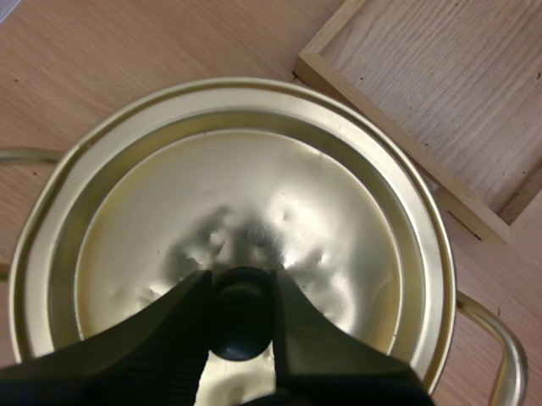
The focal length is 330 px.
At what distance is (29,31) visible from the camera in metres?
0.20

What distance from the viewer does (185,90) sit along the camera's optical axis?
0.438 feet

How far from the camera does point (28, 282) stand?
132mm

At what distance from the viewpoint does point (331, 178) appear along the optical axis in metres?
0.14

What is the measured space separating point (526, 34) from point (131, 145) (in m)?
0.24

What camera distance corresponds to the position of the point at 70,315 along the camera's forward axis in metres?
0.14

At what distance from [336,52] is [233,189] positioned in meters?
0.12

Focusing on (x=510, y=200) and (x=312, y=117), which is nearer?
(x=312, y=117)

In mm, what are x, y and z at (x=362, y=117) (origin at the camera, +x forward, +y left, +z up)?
(134, -36, 33)

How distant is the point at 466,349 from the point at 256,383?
6.02 inches

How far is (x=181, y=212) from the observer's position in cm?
14.3

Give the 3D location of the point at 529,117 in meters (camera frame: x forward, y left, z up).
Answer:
(0.205, -0.159, 0.051)

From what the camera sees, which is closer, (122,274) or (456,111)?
(122,274)

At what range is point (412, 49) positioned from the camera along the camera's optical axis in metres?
0.20

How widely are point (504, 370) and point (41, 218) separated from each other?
0.614 feet

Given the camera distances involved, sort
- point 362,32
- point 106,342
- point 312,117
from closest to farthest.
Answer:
1. point 106,342
2. point 312,117
3. point 362,32

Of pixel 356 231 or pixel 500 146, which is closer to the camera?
pixel 356 231

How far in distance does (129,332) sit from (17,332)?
0.09m

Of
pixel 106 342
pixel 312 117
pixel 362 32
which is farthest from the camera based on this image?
pixel 362 32

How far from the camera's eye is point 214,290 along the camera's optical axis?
0.13m

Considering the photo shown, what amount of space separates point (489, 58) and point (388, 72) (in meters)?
0.07

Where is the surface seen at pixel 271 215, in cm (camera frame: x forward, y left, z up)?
(14.4, 0.2, -0.7)

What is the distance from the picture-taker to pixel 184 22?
0.670 ft
